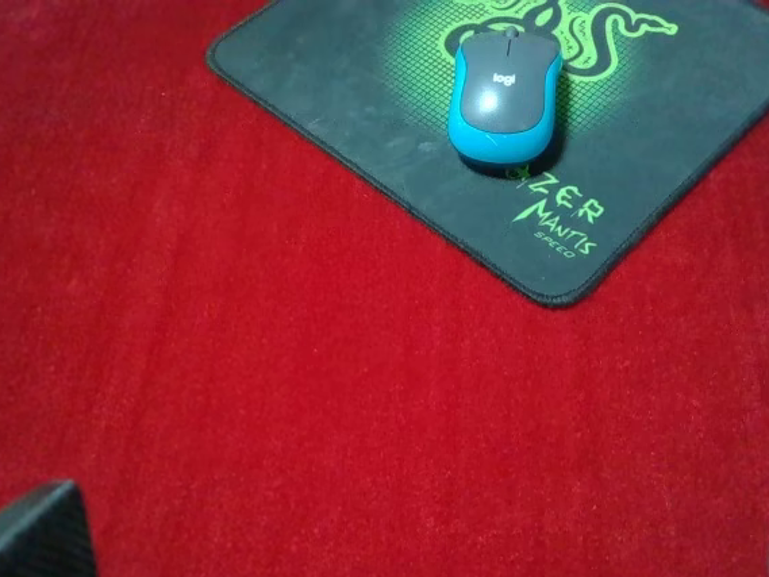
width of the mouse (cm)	5.2
